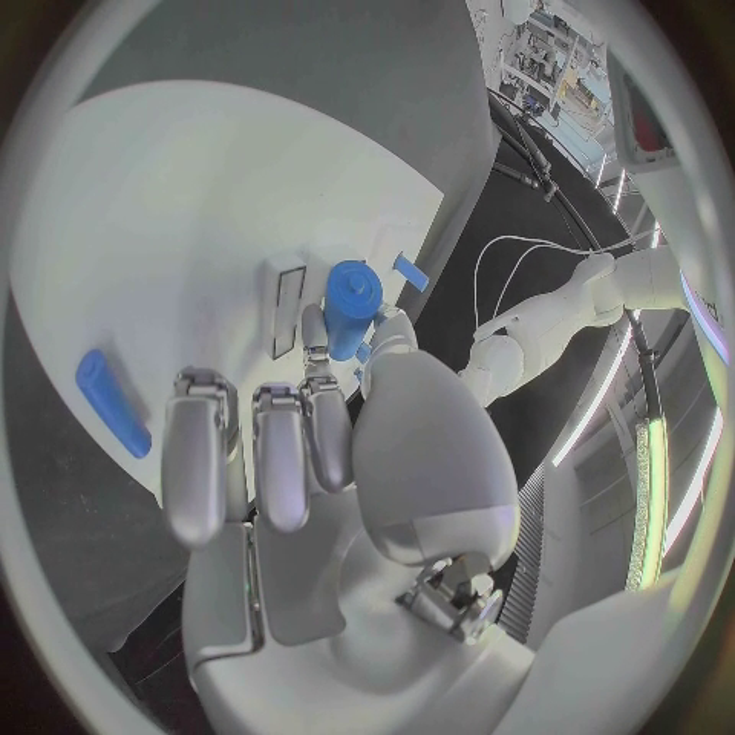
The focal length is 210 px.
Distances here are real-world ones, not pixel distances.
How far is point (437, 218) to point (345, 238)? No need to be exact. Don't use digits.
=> Nine inches.
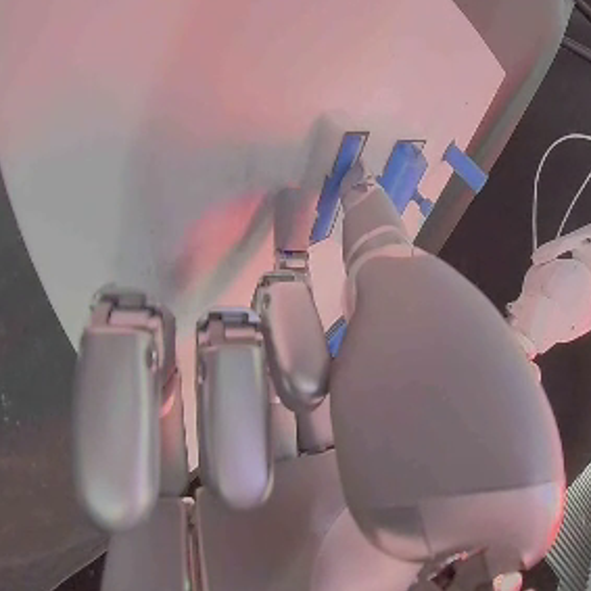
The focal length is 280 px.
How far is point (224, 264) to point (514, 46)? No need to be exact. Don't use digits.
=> Fourteen inches.
